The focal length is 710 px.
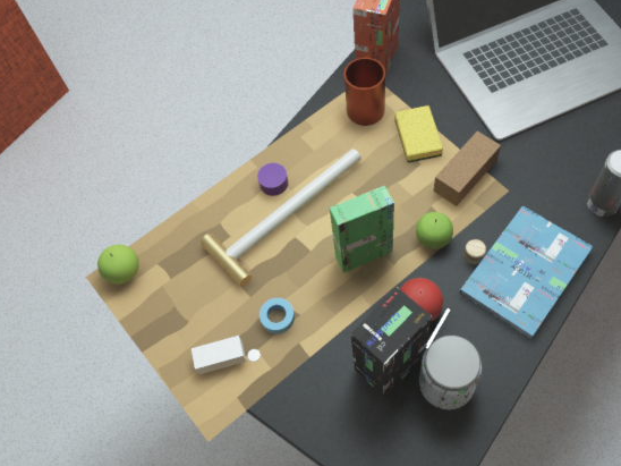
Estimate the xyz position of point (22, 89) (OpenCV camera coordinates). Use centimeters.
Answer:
(-89.2, -44.6, 220.6)

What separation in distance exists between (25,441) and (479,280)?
1.294 metres

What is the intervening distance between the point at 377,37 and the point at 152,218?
41.52 inches

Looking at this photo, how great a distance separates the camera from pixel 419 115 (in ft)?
4.307

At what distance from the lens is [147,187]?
2167 mm

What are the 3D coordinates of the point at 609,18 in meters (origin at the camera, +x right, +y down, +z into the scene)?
(0.602, -0.432, 1.401)

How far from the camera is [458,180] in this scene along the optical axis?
3.976ft

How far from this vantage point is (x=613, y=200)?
3.785 feet

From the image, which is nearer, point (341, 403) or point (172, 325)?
point (341, 403)

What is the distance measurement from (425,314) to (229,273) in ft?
1.229

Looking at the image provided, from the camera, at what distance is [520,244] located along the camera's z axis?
1.179 meters

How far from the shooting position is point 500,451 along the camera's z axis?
1.713 metres

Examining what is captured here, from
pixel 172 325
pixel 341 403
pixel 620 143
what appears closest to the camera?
pixel 341 403

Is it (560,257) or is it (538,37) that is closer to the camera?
(560,257)

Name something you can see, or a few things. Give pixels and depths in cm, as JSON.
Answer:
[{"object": "cylinder", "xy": [272, 179], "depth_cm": 127.0}, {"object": "box", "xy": [466, 168], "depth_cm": 122.2}]

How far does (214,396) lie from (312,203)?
37.7 cm

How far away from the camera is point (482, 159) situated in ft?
4.030

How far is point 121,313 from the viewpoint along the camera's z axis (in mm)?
1204
